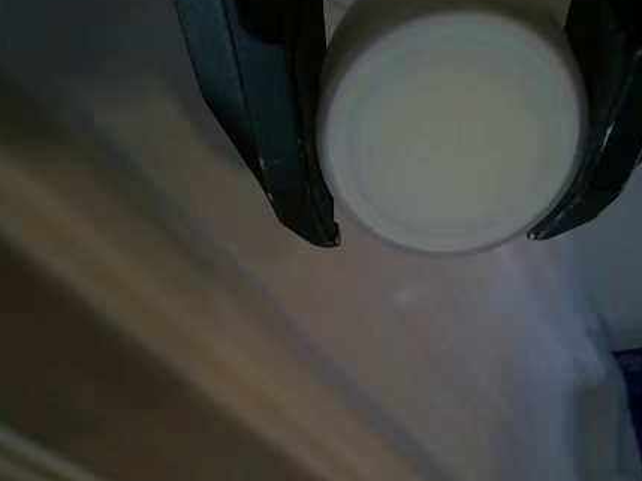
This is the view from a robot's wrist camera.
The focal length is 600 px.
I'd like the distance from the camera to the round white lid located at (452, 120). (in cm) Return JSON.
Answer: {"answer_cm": 7.6}
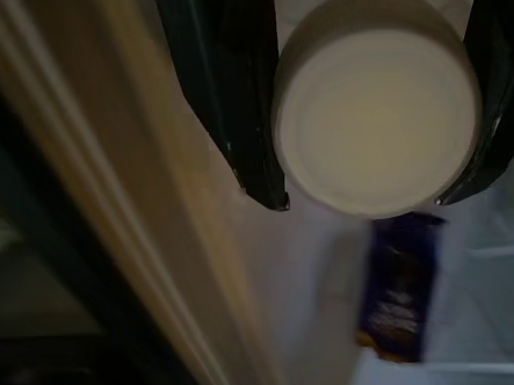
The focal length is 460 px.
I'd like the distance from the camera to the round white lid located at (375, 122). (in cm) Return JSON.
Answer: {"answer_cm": 7.7}
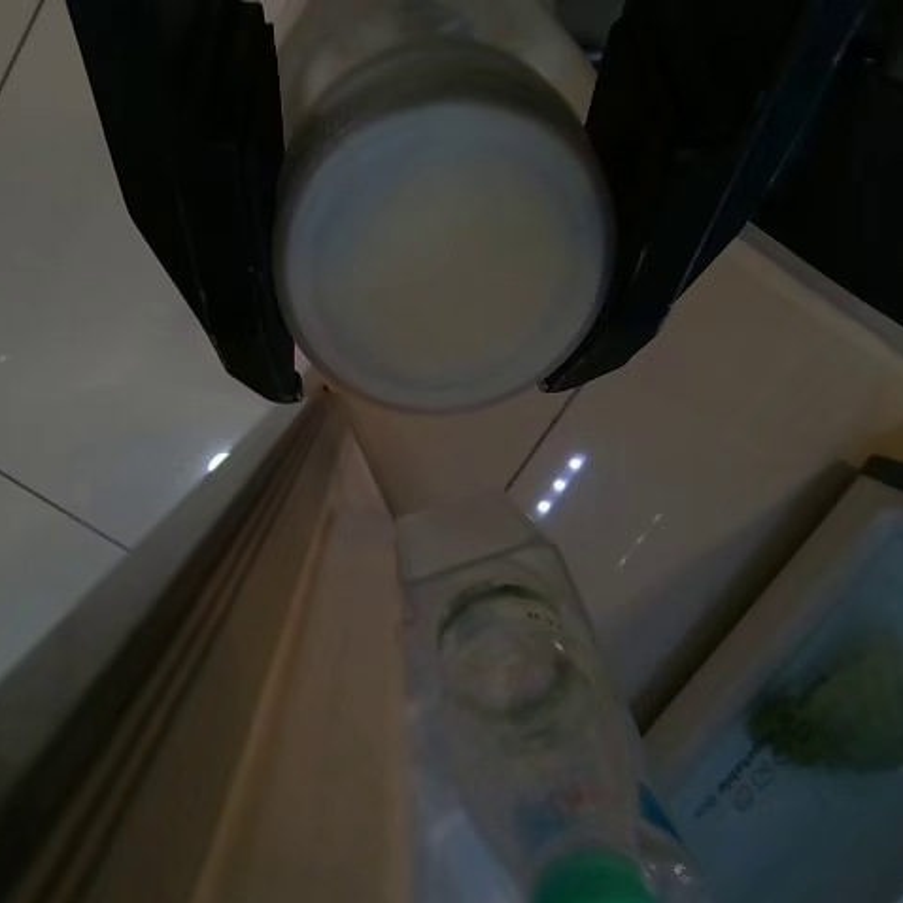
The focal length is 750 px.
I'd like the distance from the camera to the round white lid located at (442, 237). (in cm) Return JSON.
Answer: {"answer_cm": 7.9}
